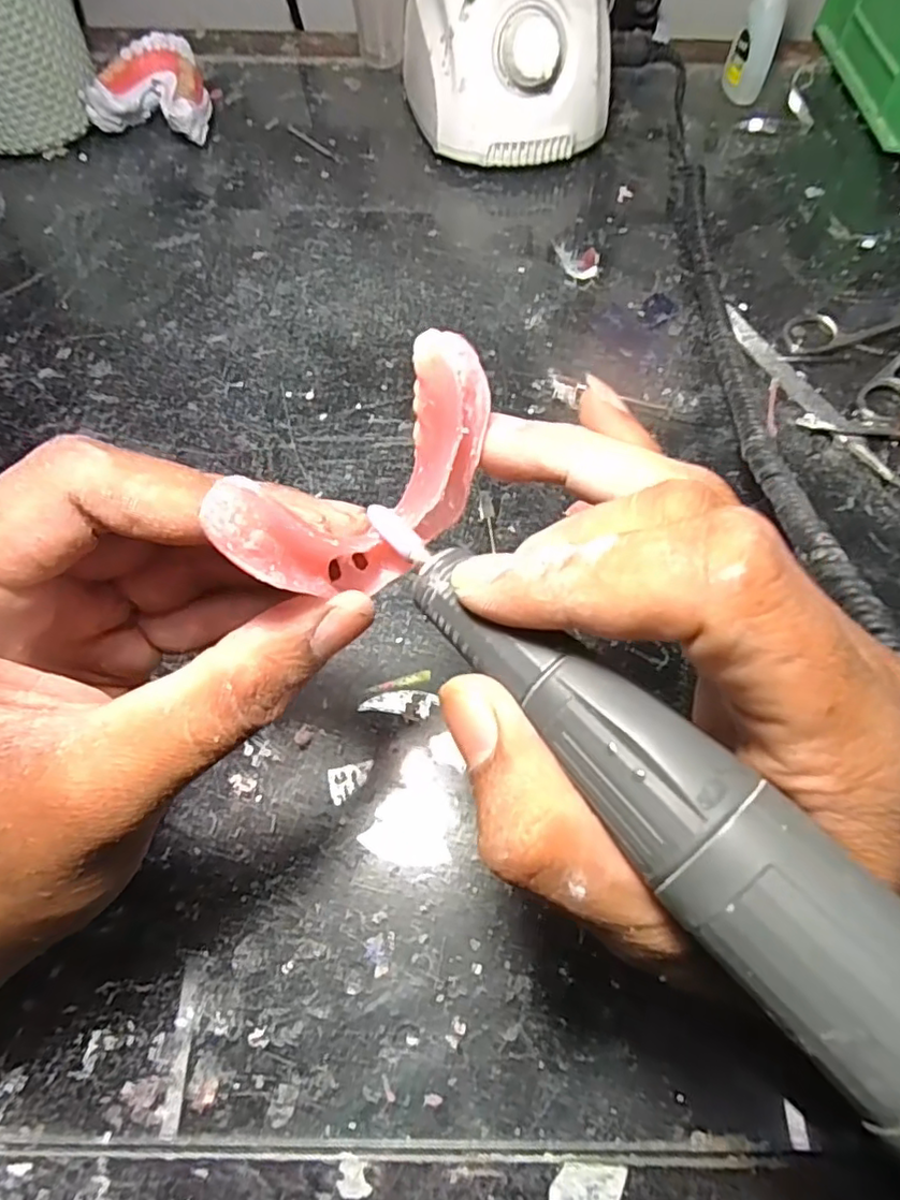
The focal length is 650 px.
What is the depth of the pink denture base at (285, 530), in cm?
14.3
